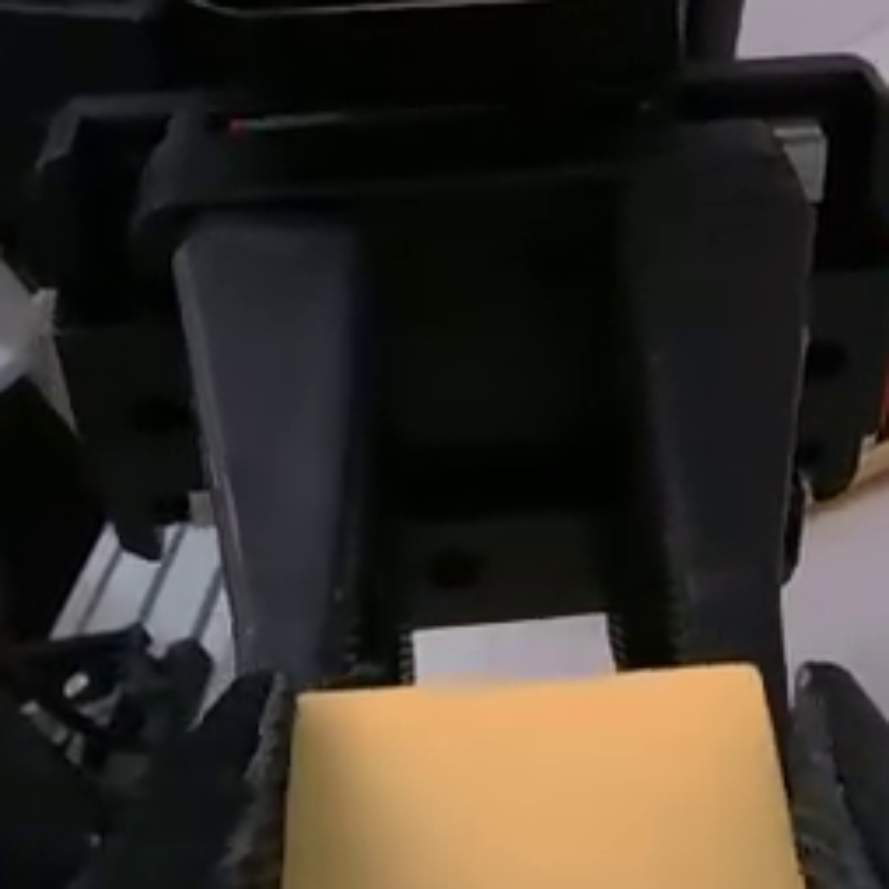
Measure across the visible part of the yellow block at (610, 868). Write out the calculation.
Physical size ~ 3.0 cm
Endpoints: (285, 868), (799, 868)
Size in pixels = 799 - 285 = 514 px
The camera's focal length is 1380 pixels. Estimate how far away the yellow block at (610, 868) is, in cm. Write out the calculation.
Distance from the camera = focal length * physical size / size in pixels = 1380 * 3.0 / 514 = 8.1 cm
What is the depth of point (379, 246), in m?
0.146
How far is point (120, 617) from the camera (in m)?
0.605
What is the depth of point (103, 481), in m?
0.175
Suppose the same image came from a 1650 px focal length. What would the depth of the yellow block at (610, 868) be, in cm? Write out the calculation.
Distance from the camera = focal length * physical size / size in pixels = 1650 * 3.0 / 514 = 9.6 cm
